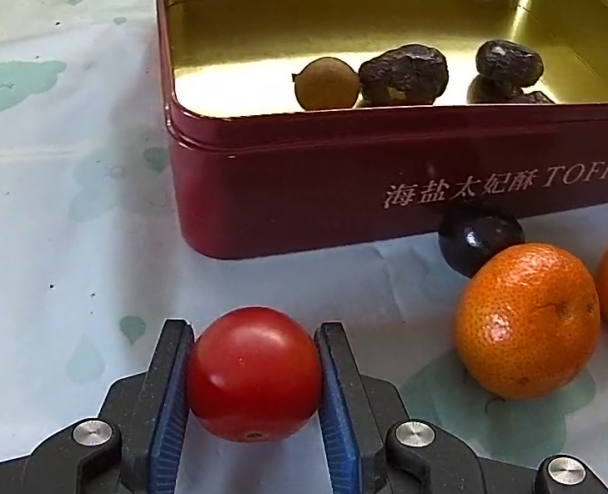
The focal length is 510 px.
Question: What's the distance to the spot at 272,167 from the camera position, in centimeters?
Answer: 12.9 cm.

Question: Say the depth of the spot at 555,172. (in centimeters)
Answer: 16.1 cm.

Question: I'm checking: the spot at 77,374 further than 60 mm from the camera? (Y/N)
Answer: Y.

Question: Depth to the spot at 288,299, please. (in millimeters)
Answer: 148 mm.

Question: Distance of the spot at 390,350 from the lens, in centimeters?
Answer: 14.1 cm.

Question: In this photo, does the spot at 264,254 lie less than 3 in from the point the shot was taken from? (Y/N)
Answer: N.

